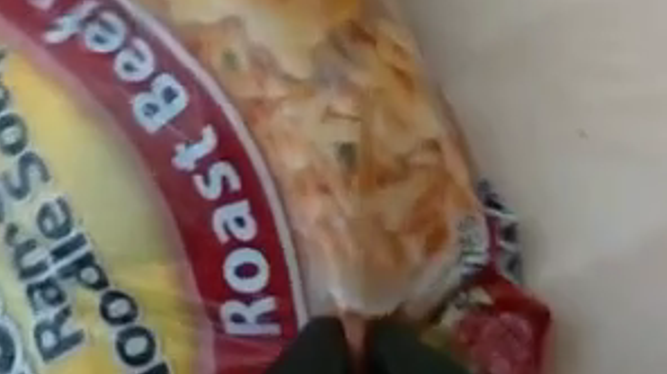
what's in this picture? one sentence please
a close-up of a red and yellow packet of roast beef ramen noodle soup lying on a pale surface, with dark gripper tips at the bottom edge.
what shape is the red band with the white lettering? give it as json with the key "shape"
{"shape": "curved arc"}
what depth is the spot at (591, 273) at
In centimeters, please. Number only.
11.7
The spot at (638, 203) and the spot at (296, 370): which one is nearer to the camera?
spot at (296, 370)
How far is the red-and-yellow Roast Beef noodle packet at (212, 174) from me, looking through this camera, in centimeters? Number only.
11.1
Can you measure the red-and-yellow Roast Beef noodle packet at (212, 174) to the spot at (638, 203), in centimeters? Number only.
6.6
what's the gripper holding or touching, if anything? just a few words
looks like the noodle packet
